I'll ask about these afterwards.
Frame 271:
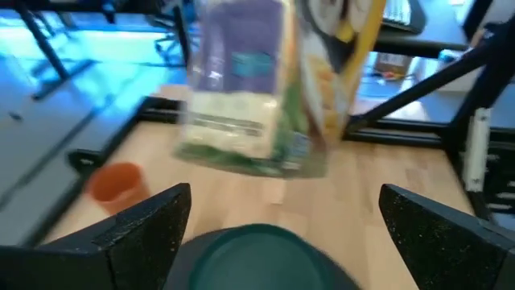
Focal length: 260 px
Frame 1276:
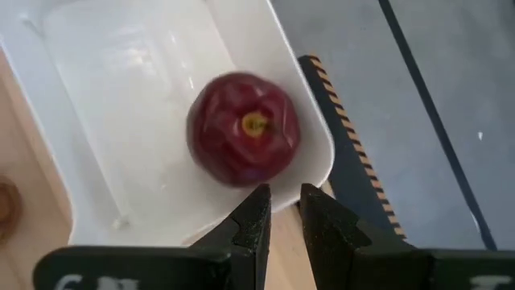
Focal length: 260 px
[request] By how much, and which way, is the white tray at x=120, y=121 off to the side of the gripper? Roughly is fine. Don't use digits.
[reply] Left five inches
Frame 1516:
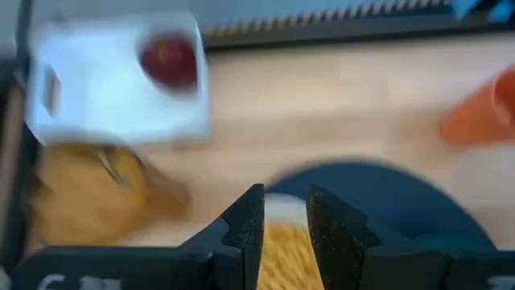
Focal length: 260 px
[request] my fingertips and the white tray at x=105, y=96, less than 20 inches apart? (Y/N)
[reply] Y
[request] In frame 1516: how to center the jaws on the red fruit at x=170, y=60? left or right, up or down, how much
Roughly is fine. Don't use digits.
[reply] Left five inches, up two inches
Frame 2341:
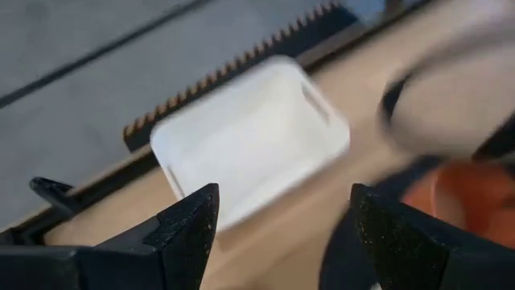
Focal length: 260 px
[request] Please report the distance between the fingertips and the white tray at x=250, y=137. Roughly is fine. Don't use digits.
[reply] Eleven inches
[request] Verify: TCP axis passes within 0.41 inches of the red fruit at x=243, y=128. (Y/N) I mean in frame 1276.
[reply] N
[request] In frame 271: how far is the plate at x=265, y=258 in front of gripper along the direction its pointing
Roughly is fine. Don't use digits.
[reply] Eight inches
